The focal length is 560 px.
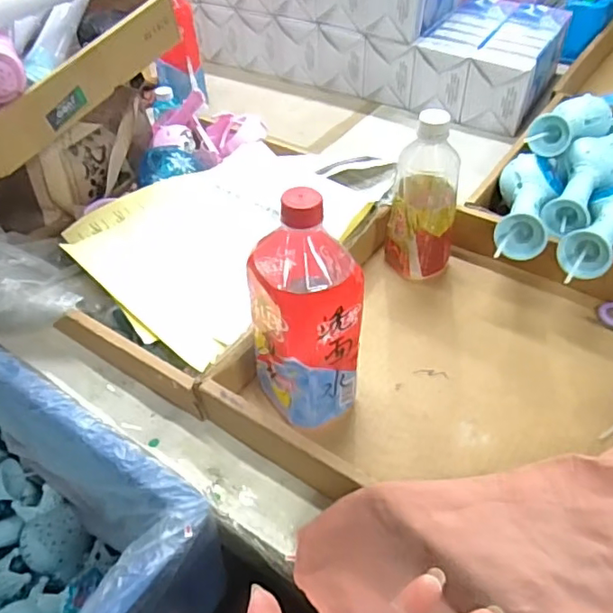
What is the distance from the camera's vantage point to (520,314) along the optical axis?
612 millimetres

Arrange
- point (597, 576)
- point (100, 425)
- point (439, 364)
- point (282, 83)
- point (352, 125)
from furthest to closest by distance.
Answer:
point (282, 83), point (352, 125), point (439, 364), point (100, 425), point (597, 576)

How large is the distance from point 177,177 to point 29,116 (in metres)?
0.19

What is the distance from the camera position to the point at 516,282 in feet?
2.15

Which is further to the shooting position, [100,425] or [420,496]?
[100,425]

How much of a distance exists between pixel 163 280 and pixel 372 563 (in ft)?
1.12

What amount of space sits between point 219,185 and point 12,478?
1.472 ft

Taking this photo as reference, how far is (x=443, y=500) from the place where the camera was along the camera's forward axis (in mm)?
409

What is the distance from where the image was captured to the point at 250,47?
3.469 feet

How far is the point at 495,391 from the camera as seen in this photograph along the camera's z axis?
53.9 cm

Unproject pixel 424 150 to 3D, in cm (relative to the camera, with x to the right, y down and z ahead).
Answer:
(12.0, -15.9, 57.8)

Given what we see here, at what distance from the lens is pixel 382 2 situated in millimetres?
856

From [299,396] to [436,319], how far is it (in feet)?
0.69

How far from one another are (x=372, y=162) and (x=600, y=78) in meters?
0.56

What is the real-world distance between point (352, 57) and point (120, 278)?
0.59 m

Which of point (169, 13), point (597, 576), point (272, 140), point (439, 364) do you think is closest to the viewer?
point (597, 576)

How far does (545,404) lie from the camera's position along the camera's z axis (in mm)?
528

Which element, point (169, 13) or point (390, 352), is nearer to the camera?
point (390, 352)

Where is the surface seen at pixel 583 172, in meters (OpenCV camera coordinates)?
(0.336, -0.162, 0.685)

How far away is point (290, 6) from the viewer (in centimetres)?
94.6

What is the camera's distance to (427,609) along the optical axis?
10.62 inches

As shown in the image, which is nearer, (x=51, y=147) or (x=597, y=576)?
(x=597, y=576)

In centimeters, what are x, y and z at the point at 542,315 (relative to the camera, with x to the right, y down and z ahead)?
(25.6, 0.9, 61.2)
